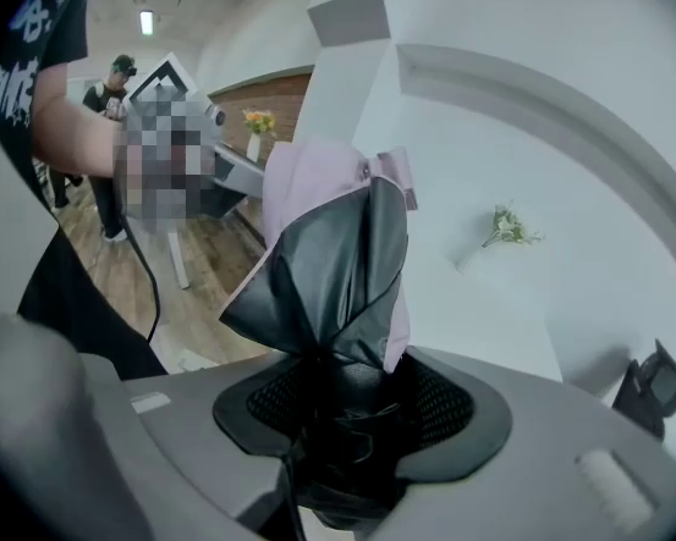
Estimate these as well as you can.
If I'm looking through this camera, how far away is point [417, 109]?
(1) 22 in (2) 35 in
1
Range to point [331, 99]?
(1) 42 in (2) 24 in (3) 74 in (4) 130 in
2
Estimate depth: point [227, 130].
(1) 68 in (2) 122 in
1
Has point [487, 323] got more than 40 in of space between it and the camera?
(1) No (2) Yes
1
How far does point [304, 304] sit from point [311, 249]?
1 in
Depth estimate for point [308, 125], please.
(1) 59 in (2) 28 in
2
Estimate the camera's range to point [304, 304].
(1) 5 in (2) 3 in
2
